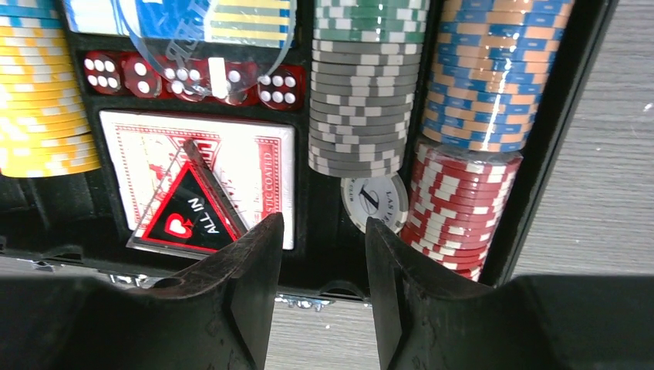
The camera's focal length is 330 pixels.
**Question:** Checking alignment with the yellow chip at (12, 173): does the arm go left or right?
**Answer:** left

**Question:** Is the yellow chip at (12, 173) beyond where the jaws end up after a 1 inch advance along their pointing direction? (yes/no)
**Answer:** no

